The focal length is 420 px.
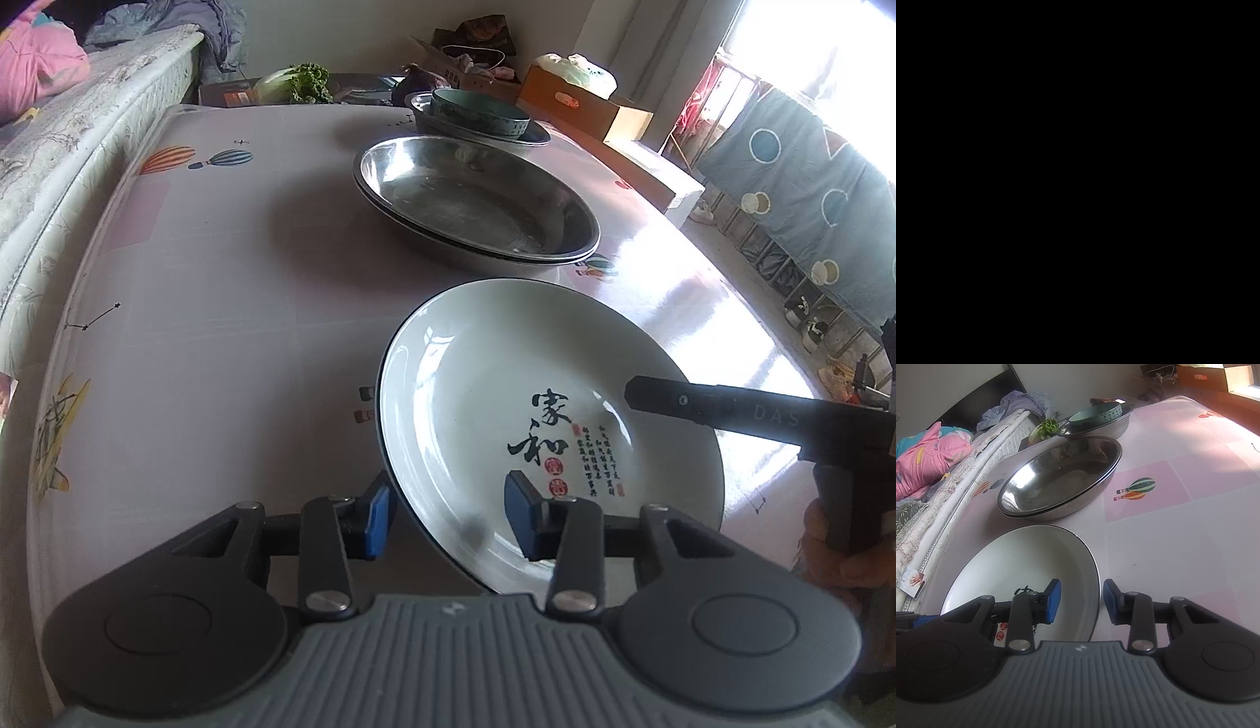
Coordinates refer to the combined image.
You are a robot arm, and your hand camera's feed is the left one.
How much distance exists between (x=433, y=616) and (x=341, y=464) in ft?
0.412

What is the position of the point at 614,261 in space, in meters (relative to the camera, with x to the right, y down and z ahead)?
(0.151, -0.112, 0.351)

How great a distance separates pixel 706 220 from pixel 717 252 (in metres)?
0.365

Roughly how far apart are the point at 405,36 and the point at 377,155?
172.8cm

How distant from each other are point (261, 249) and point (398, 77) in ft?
2.645

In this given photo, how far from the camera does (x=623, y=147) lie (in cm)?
98.0

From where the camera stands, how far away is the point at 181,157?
29.9 centimetres

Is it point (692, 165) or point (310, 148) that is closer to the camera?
point (310, 148)

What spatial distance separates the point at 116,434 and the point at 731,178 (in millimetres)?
2785

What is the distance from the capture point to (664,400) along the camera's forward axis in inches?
7.29

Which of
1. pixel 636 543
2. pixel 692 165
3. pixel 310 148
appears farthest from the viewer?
pixel 692 165

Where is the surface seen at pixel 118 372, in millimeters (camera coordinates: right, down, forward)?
(-171, -6, 165)

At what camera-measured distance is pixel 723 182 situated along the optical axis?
1.911m

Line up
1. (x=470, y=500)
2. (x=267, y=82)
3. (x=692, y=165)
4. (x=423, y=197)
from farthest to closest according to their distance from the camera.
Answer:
(x=692, y=165)
(x=267, y=82)
(x=423, y=197)
(x=470, y=500)

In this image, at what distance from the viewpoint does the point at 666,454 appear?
191mm

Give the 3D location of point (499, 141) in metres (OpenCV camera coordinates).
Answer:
(0.047, -0.233, 0.354)

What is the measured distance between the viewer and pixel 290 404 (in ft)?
0.607

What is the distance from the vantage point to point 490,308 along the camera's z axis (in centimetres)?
20.7

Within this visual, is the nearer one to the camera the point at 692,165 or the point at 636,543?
the point at 636,543

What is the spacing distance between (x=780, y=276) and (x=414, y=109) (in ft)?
7.976

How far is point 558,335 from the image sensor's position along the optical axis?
220mm

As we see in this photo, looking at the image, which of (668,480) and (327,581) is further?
(668,480)

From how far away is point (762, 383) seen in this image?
31.4 centimetres
